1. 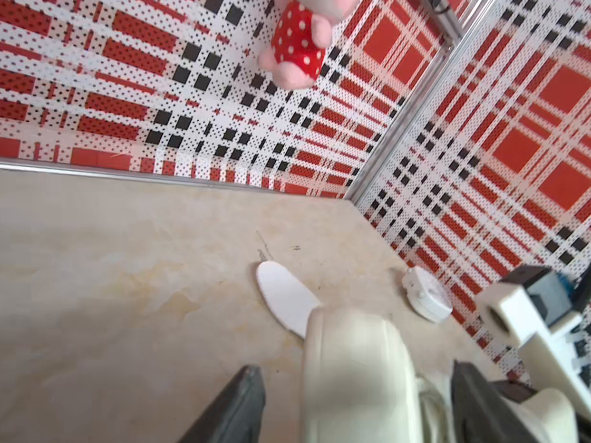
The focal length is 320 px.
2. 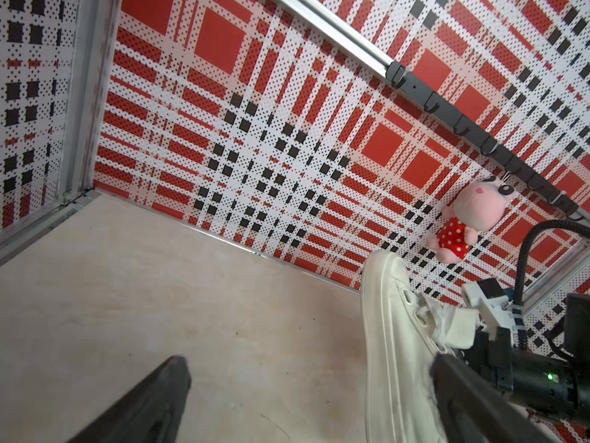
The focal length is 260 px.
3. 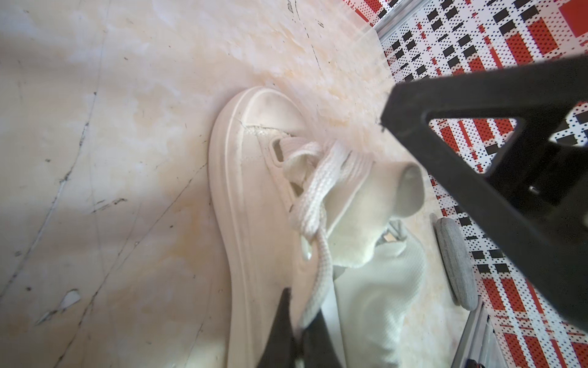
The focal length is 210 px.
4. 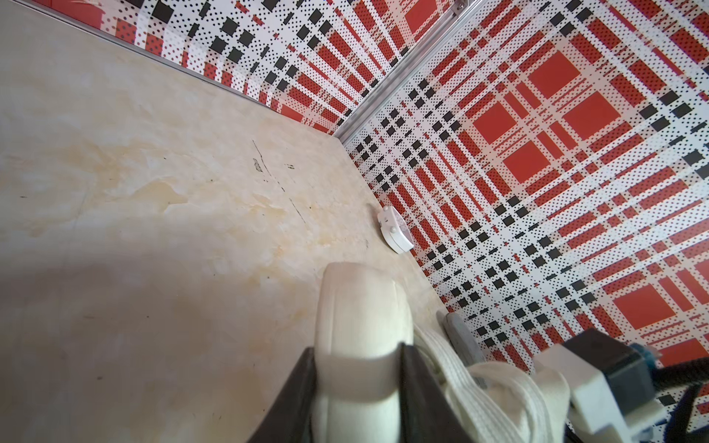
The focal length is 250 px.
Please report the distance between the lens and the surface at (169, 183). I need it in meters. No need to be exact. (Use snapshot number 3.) The depth of the surface at (169, 183) is 0.14 m.
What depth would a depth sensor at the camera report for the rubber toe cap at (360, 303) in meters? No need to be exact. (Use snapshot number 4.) The rubber toe cap at (360, 303) lies at roughly 0.09 m from the camera.
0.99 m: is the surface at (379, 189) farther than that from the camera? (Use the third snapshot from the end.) no
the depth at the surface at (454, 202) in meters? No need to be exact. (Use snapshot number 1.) Measured from the camera, the surface at (454, 202) is 0.69 m away.
